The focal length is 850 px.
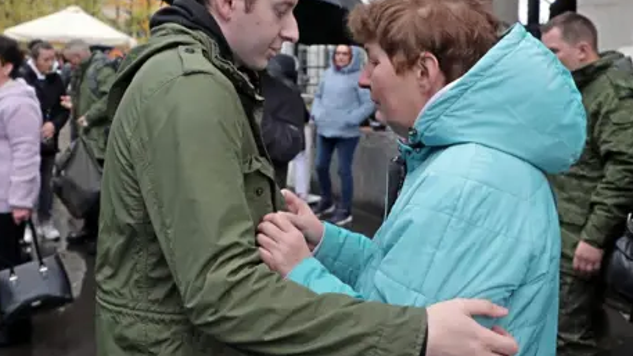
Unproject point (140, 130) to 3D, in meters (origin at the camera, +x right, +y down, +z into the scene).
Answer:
(-0.34, -0.09, 1.62)

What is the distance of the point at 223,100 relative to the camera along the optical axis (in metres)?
1.62

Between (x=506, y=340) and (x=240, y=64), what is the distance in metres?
0.83

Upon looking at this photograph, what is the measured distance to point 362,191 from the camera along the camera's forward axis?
10.5 metres

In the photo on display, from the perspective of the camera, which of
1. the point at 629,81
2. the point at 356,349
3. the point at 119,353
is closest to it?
the point at 356,349

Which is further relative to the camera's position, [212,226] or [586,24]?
[586,24]

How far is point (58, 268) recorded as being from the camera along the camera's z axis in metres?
5.32

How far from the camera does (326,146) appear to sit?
983 cm

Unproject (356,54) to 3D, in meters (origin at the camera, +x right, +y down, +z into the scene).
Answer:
(0.46, -1.41, 9.79)

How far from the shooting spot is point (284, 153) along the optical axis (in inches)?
221

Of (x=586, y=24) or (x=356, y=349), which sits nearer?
(x=356, y=349)

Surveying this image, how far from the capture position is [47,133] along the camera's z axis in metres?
8.82

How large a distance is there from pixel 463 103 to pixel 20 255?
14.6ft

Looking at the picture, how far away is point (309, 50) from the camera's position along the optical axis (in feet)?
52.7

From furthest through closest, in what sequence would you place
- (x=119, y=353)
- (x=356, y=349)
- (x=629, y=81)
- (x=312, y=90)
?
1. (x=312, y=90)
2. (x=629, y=81)
3. (x=119, y=353)
4. (x=356, y=349)

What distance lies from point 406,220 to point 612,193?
9.14 ft

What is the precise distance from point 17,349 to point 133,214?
14.3 feet

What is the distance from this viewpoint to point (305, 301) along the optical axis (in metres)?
1.55

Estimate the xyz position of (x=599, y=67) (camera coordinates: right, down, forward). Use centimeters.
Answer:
(142, -56, 432)

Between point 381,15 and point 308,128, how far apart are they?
30.4 feet

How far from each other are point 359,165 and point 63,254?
3.82 meters

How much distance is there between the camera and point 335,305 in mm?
1560
